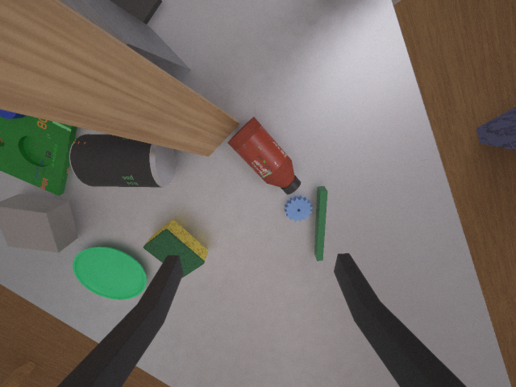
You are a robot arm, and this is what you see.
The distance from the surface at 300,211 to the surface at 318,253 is 95 mm.
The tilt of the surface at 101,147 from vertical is 45 deg.
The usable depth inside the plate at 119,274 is 9 mm.
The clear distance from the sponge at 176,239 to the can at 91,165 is 83 mm.
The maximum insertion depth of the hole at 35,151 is 7 mm.
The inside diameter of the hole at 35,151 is 48 mm.
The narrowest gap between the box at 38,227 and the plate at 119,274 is 24 mm.
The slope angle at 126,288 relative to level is 2 deg.
